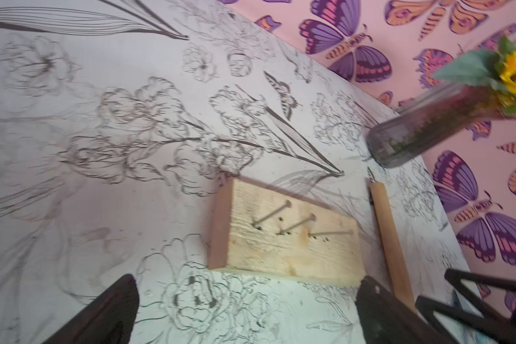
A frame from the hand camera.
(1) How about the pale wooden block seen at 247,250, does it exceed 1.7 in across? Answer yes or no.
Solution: yes
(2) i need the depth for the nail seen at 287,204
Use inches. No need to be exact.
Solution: 10
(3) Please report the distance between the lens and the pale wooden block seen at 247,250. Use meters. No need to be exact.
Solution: 0.21
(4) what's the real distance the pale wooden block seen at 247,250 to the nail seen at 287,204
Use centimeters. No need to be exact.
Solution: 7
